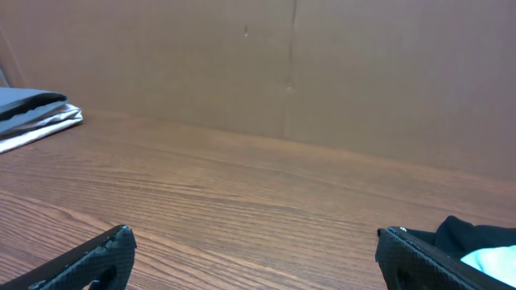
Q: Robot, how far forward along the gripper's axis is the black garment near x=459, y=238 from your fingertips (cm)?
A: Approx. 18.7cm
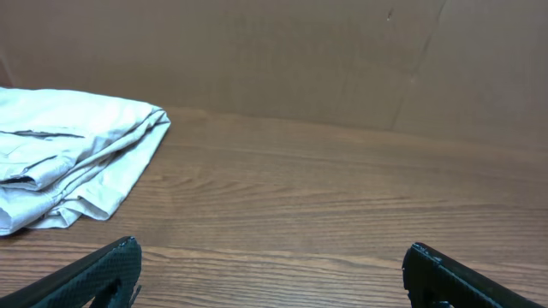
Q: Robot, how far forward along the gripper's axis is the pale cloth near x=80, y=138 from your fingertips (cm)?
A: Approx. 25.2cm
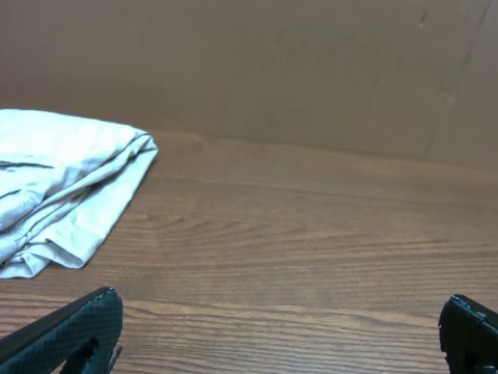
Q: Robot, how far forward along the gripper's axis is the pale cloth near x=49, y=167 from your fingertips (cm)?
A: Approx. 25.4cm
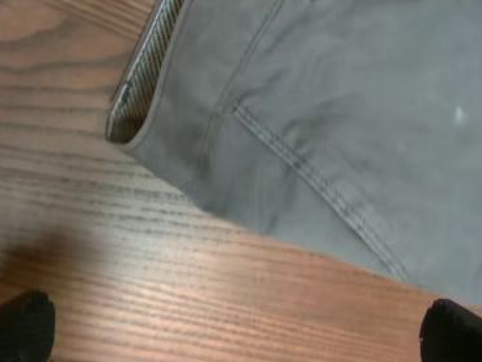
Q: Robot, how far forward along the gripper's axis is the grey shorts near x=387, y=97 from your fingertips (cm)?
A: Approx. 13.8cm
